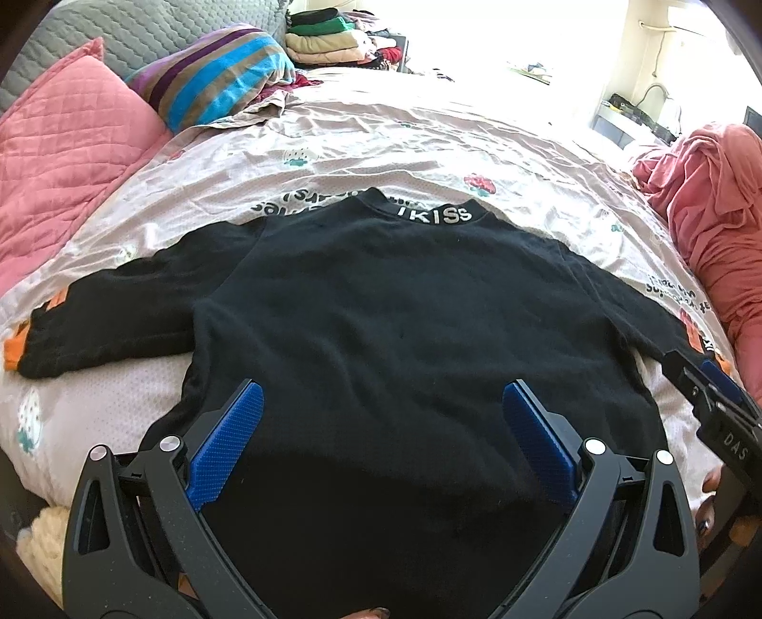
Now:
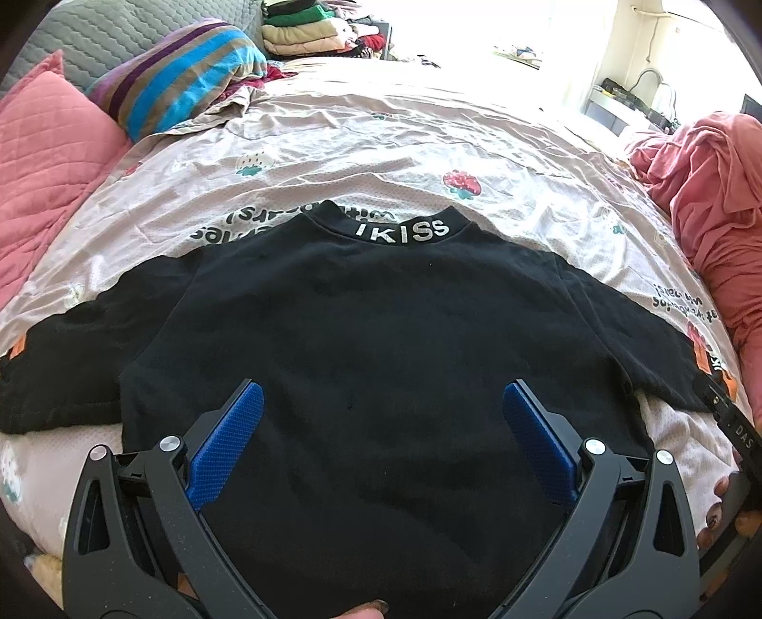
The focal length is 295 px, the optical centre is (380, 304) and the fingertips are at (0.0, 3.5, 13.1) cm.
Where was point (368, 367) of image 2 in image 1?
[413, 309]
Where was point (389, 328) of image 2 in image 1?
[429, 283]
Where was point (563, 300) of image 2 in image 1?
[566, 275]
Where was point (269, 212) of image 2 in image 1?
[319, 195]
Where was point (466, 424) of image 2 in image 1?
[492, 356]
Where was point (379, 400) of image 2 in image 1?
[423, 333]
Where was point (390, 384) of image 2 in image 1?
[431, 322]
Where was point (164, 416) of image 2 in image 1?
[235, 342]
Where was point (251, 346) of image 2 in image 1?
[315, 291]
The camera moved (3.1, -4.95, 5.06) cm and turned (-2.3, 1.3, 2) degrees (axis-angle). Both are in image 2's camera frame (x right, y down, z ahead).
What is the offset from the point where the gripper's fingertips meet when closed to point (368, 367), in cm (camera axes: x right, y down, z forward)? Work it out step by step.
In image 1: (413, 309)
Lens distortion: small
With the camera's turn undone = (413, 309) rotated by (2.3, -1.3, -2) degrees = (406, 296)
Parallax in y = 296 - 367 = -71 px
Pixels from centre = 296 - 304 = -8 px
Depth = (focal length × move down - pixels from centre × move ahead) / parallax = (295 × (-4.95) - (-8) × 5.06) / (-71) = (-1460.25 - (-40.48)) / (-71) = -1419.77 / (-71) = 20.0 cm
Right of the camera = (x - centre x) × depth / focal length = (368 - 380) × 20.0 / 295 = -0.8 cm
Down from the camera = (y - centre y) × depth / focal length = (367 - 304) × 20.0 / 295 = 4.3 cm
Offset = (right, down, depth) - fingertips = (-0.8, 4.3, 20.0) - (0.0, 3.5, 13.1) = (-0.8, 0.8, 6.9) cm
If I closed now, would that point be between the fingertips? no
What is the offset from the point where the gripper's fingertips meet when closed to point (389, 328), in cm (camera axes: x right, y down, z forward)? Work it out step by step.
In image 1: (429, 283)
Lens distortion: small
With the camera's turn undone = (429, 283) rotated by (2.3, -1.3, -2) degrees = (421, 270)
Parallax in y = 270 - 328 = -58 px
Pixels from centre = 270 - 304 = -34 px
Depth = (focal length × move down - pixels from centre × move ahead) / parallax = (295 × (-4.95) - (-34) × 5.06) / (-58) = (-1460.25 - (-172.04)) / (-58) = -1288.21 / (-58) = 22.2 cm
Right of the camera = (x - centre x) × depth / focal length = (389 - 380) × 22.2 / 295 = 0.7 cm
Down from the camera = (y - centre y) × depth / focal length = (328 - 304) × 22.2 / 295 = 1.8 cm
Offset = (right, down, depth) - fingertips = (0.7, 1.8, 22.2) - (0.0, 3.5, 13.1) = (0.7, -1.7, 9.1) cm
If I closed now, would that point be between the fingertips? no
